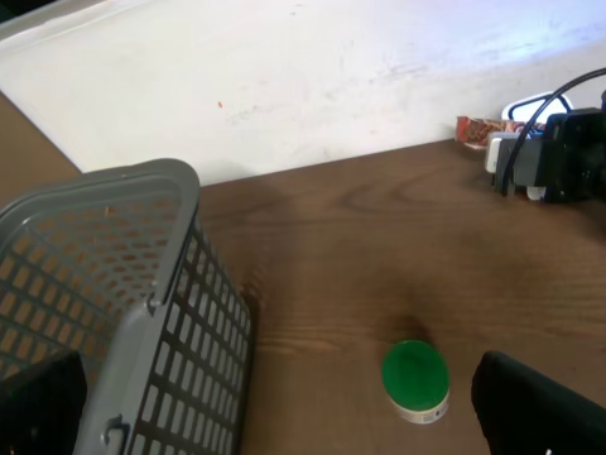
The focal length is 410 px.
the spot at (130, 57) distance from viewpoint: 60.4 cm
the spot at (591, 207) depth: 55.7 cm
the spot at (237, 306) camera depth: 51.1 cm
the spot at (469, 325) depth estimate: 51.4 cm
